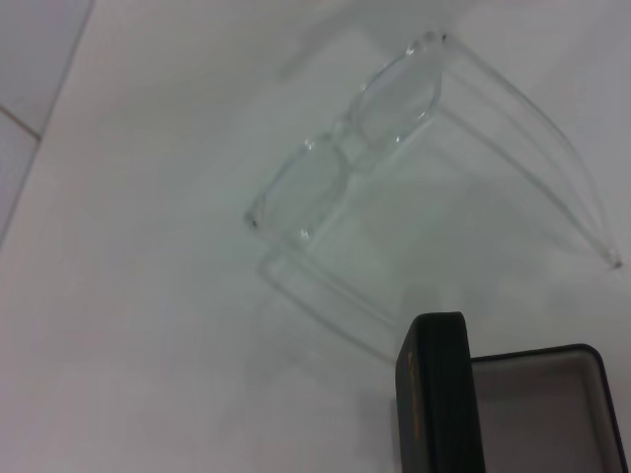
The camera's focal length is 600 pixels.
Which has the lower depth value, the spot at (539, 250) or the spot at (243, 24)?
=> spot at (539, 250)
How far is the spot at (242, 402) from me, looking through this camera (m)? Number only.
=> 0.321
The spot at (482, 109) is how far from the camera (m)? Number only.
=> 0.344
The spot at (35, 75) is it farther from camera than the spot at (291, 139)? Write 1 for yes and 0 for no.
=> 1
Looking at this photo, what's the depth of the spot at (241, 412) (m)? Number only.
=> 0.318
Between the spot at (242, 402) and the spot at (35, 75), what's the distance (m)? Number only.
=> 0.331
